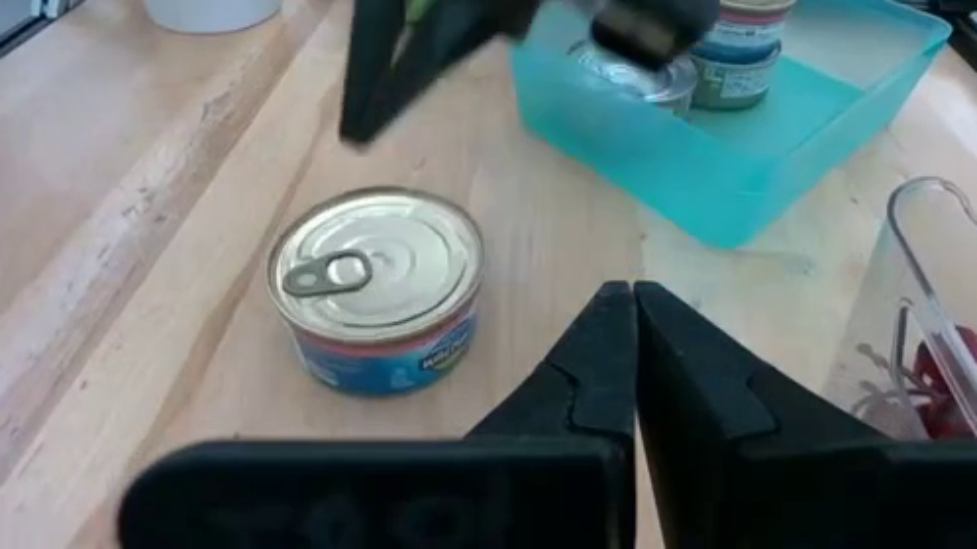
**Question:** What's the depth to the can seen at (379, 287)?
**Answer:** Approximately 23.4 centimetres.

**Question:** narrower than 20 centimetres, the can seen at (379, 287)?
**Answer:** Yes.

